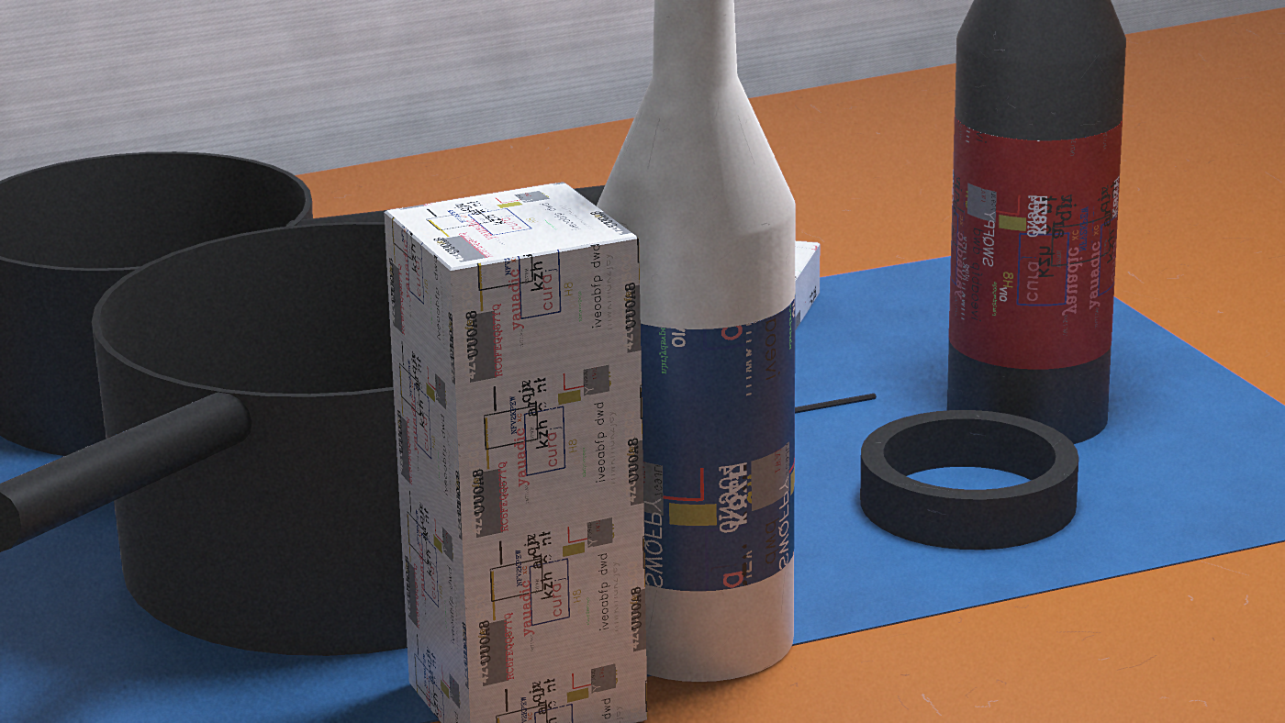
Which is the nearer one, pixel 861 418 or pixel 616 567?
pixel 616 567

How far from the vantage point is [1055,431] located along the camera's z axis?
4.297 feet

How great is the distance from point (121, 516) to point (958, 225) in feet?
1.32

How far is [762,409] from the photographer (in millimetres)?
1115

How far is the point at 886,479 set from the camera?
126.6 cm

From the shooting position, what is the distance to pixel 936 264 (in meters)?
1.57

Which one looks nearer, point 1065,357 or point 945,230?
point 1065,357

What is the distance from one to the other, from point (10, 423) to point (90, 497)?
365 mm

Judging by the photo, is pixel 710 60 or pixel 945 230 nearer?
pixel 710 60

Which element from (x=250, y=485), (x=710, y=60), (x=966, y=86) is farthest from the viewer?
(x=966, y=86)

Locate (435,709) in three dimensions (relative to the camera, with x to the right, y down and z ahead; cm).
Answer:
(-8.0, 13.5, 112.6)

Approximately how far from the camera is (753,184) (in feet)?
3.57

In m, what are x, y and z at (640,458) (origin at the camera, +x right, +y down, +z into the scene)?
(-0.001, 0.036, 1.079)

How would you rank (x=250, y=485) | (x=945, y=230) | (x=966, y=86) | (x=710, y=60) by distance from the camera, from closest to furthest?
(x=710, y=60)
(x=250, y=485)
(x=966, y=86)
(x=945, y=230)

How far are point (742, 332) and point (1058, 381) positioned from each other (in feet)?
0.94

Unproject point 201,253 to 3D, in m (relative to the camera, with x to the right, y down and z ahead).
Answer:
(-0.195, -0.048, 1.288)

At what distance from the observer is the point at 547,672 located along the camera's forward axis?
109.5 centimetres

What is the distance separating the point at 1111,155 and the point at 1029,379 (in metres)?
0.11

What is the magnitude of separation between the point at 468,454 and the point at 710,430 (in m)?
0.11

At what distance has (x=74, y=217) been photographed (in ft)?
4.82

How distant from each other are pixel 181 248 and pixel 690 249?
0.48 meters

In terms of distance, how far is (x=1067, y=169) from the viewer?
1.30m

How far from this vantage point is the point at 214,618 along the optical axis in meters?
1.18
